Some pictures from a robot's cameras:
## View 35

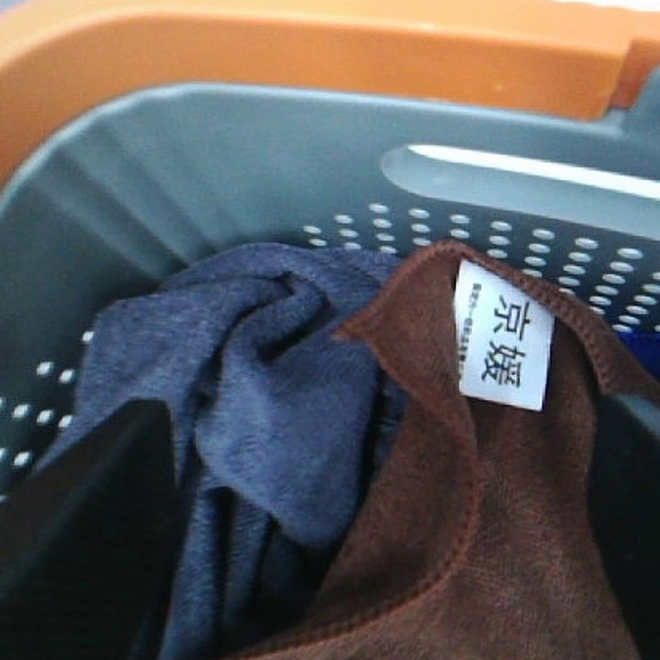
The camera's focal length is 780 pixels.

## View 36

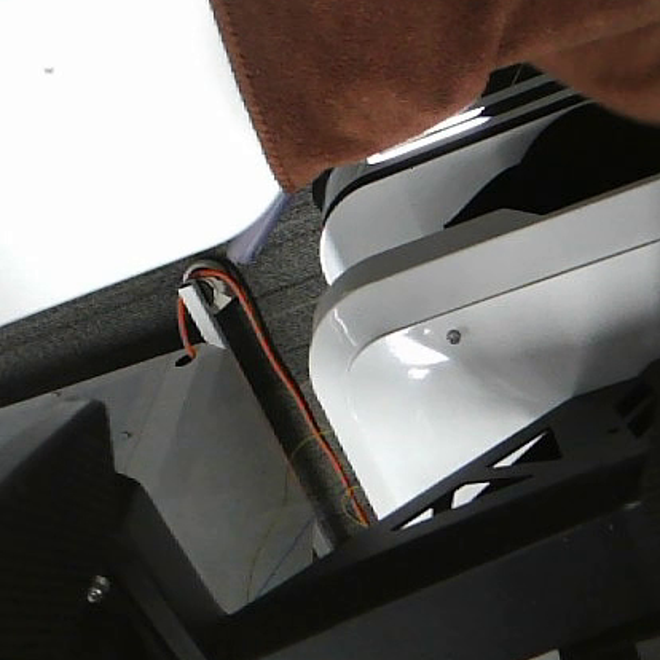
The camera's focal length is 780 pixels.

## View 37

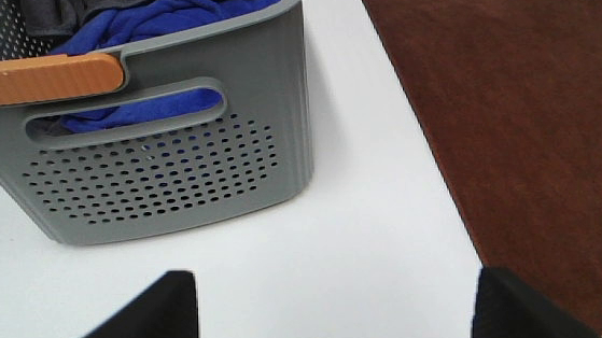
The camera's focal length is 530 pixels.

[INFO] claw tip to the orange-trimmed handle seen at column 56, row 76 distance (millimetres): 241
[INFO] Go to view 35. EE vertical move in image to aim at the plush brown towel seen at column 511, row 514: down
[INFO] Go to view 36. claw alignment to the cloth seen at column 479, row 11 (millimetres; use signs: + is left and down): (-32, -55)
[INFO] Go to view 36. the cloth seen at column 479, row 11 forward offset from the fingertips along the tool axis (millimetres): 141
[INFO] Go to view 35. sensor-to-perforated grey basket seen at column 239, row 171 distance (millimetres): 185
